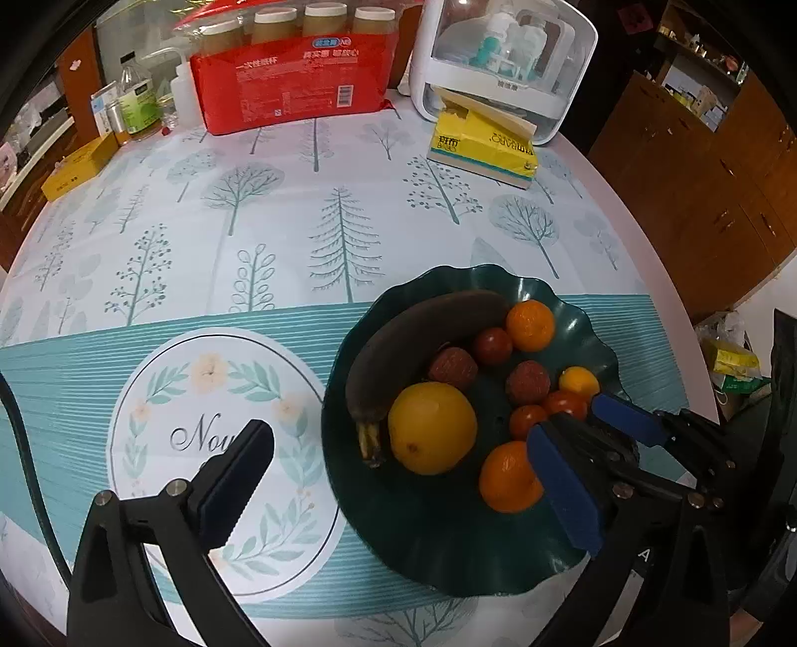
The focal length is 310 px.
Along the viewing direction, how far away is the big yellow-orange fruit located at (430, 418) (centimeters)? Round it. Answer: 15 cm
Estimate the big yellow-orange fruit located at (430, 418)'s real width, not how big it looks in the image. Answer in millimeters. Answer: 48 mm
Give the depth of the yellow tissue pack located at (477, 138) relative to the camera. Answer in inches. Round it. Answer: 12 in
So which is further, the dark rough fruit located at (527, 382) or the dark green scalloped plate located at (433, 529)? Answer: The dark rough fruit
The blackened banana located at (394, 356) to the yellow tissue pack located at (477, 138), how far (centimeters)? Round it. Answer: 29 cm
